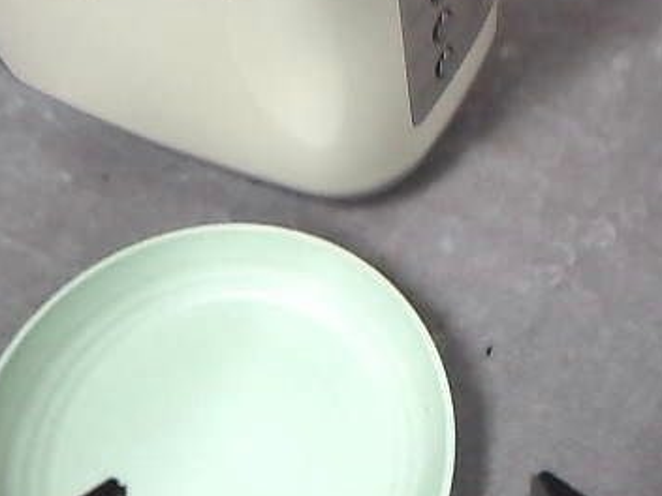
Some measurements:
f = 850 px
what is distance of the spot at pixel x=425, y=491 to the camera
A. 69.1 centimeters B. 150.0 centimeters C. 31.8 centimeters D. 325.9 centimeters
C
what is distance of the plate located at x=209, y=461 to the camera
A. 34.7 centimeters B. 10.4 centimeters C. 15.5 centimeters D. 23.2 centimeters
A
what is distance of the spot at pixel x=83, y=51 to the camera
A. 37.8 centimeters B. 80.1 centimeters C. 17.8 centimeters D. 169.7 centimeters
A
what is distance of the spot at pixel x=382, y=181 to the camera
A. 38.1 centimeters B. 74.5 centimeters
A
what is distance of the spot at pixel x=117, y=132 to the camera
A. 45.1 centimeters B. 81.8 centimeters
A
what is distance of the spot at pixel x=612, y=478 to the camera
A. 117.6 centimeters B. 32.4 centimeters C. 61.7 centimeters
B
